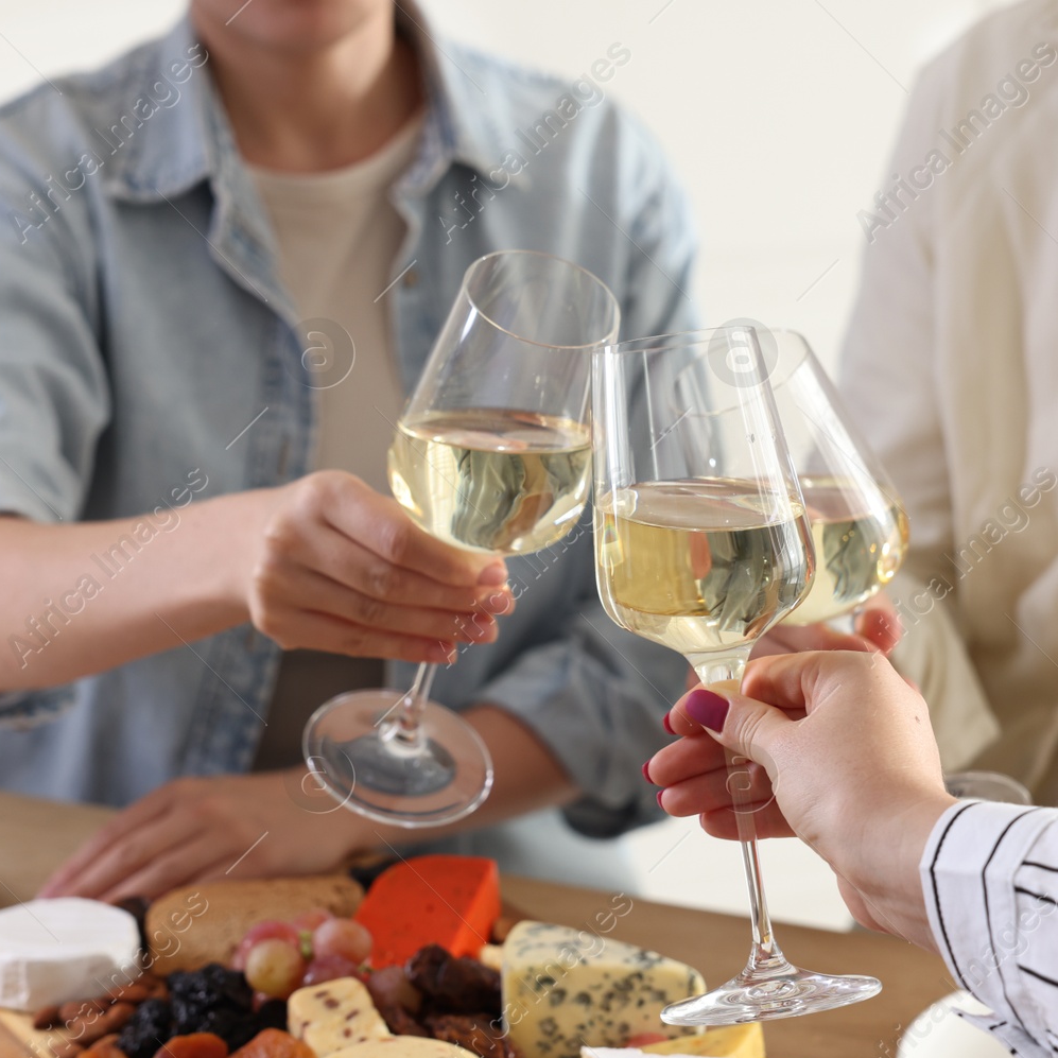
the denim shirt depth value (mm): 1035
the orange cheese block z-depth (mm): 780
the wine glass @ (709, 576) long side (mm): 208
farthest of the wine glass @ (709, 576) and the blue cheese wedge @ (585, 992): blue cheese wedge
